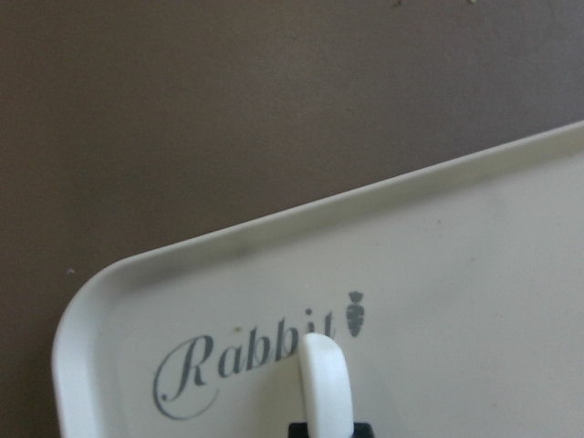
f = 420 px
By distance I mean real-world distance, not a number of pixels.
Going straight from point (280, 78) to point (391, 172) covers 6.9 centimetres.
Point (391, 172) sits 18.5 centimetres from the camera.
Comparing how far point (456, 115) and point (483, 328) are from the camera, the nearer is point (483, 328).
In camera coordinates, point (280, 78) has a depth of 20.1 centimetres.
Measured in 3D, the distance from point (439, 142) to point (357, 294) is 7.8 centimetres.
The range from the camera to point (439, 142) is 18.9 centimetres.
